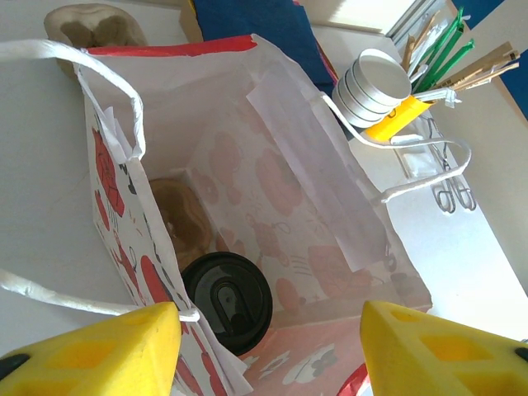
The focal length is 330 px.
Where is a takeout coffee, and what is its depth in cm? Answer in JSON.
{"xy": [226, 301], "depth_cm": 28.2}
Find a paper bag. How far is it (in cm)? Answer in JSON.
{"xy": [289, 174], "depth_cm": 25.1}
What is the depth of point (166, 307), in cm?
8.6
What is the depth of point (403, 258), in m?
0.191
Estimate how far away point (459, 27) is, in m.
0.512
